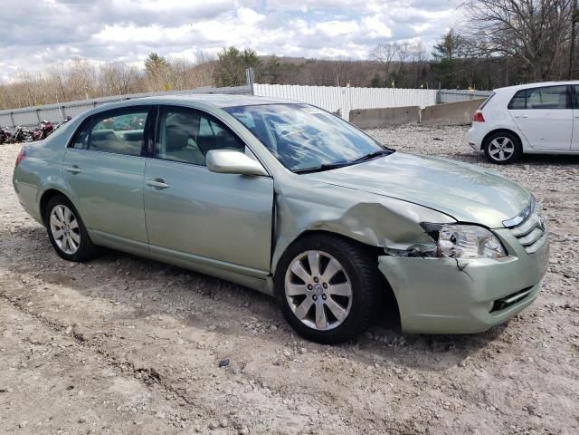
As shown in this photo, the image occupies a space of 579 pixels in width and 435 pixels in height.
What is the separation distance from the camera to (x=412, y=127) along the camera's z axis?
1661 centimetres

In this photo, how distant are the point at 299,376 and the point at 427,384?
2.41 ft

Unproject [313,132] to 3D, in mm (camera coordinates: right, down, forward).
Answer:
(194, -683, 3900)

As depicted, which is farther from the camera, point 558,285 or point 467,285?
point 558,285

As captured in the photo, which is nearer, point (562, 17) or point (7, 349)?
point (7, 349)

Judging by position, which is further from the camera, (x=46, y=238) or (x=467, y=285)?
(x=46, y=238)

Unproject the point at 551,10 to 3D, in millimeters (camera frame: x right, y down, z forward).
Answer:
(15235, -12025, 28094)

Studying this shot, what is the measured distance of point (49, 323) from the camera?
3.69 metres

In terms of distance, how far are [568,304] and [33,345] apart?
12.6ft

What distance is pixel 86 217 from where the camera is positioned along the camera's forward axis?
455cm

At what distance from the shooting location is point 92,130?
4598 mm

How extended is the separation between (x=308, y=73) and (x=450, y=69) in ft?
71.2

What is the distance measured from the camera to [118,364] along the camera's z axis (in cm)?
308

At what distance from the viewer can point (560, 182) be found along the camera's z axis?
297 inches

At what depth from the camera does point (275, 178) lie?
3.30 metres

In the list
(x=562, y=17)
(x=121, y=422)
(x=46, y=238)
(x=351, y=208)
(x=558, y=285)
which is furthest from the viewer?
(x=562, y=17)

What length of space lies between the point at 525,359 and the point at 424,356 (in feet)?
1.94

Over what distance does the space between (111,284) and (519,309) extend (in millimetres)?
3346

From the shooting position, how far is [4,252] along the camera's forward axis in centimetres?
541

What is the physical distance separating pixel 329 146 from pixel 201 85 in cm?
3010

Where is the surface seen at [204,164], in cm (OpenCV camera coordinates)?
(-65, -40, 366)

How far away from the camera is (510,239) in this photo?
2854 millimetres

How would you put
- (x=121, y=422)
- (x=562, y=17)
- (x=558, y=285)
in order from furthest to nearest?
(x=562, y=17) > (x=558, y=285) > (x=121, y=422)
